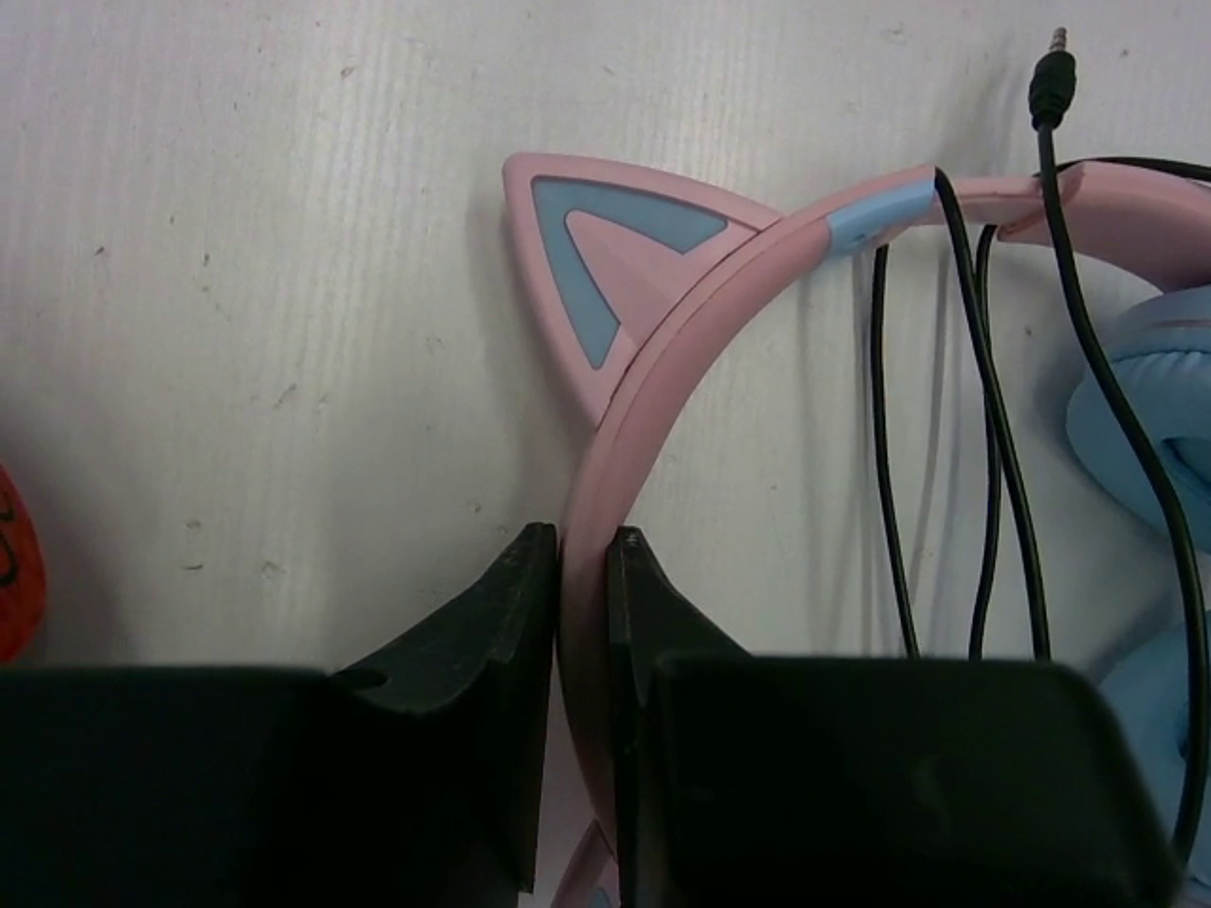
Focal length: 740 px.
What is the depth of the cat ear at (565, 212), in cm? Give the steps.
Real size ≈ 4.2 cm
Edges: (507, 161), (672, 306)
Size in the image = √((672 − 507)² + (306 − 161)²) = 220 px
Distance from the camera = focal length × real size / size in the image = 740 × 4.2 / 220 = 14.1 cm
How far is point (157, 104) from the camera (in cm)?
13.2
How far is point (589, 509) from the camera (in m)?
0.135
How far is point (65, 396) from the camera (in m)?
0.132
